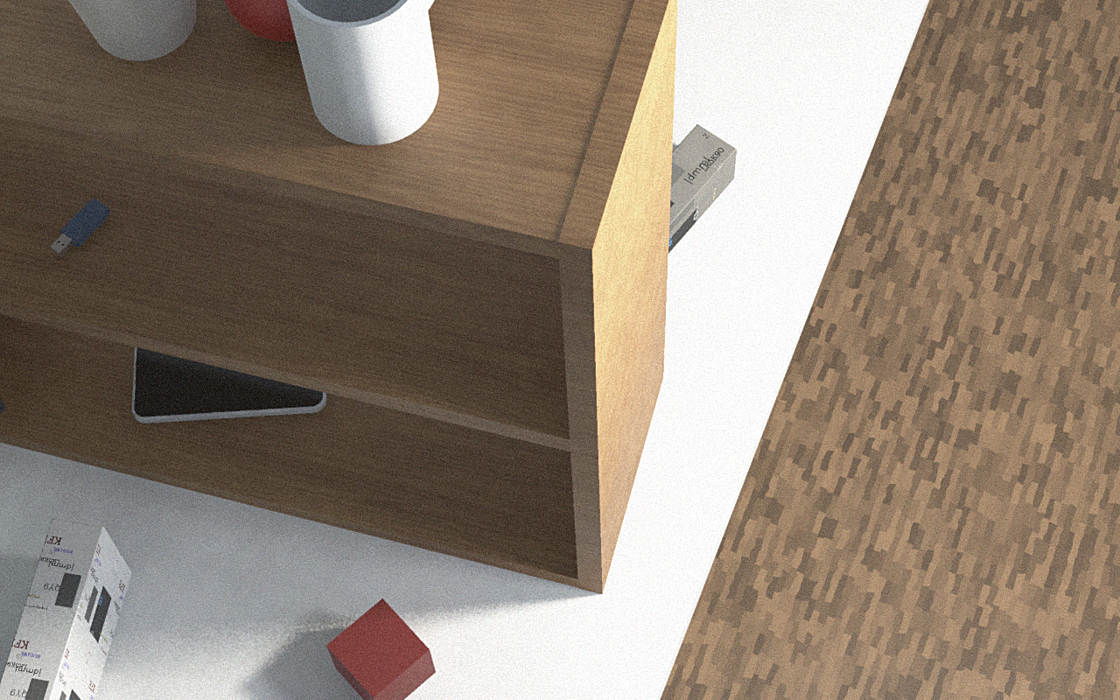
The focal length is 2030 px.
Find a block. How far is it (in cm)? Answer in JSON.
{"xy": [381, 655], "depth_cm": 137.7}
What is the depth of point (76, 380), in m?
1.515
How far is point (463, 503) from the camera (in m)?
1.461
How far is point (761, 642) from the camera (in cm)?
226.2
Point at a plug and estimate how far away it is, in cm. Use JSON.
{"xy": [80, 227], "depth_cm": 128.5}
